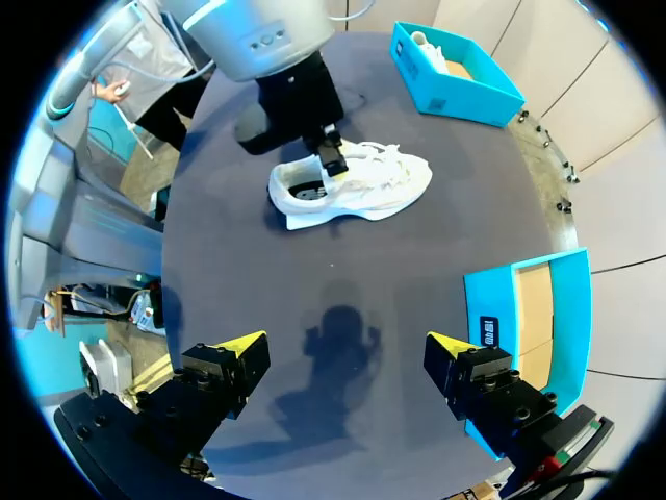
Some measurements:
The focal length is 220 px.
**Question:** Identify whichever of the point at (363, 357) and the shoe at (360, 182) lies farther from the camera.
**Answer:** The point at (363, 357).

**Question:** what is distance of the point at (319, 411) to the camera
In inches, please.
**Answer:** 13.2 in.

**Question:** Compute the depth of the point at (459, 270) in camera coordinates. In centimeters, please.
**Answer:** 38.5 cm.

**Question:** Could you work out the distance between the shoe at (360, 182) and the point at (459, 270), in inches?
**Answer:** 10.0 in.

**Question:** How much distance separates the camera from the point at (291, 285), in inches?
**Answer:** 14.7 in.

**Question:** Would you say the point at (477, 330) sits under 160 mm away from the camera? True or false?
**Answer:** False.

